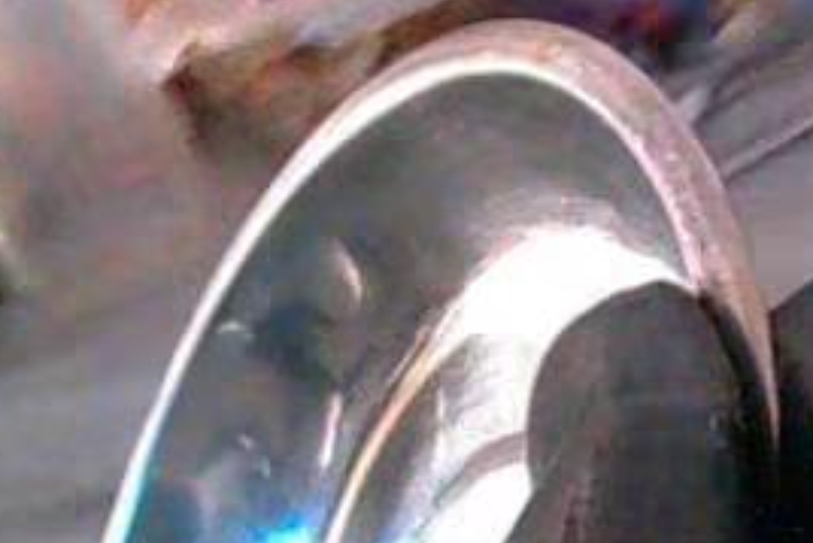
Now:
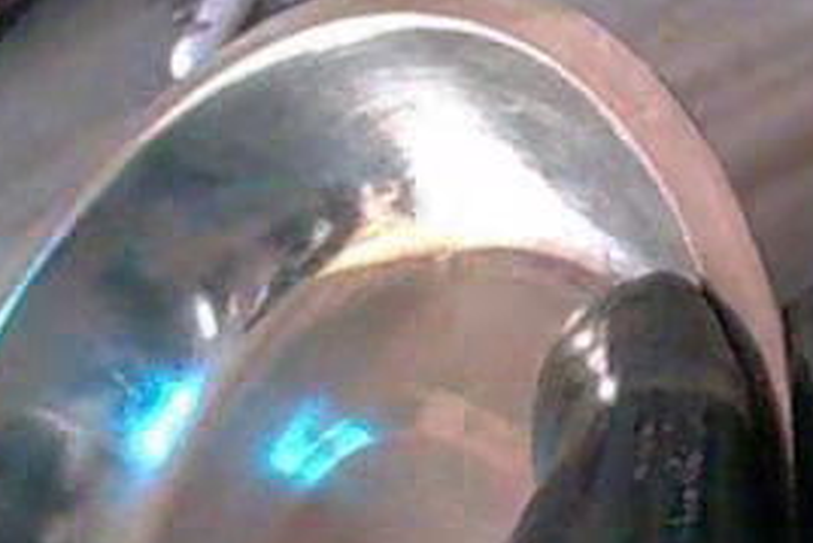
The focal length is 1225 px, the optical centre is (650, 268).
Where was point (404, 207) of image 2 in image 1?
out of view
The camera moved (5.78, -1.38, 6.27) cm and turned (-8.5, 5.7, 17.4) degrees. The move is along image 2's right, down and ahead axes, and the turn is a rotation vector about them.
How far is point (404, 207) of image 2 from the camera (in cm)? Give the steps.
In image 1: out of view, so can't triangulate
Depth ≈ 17.2 cm
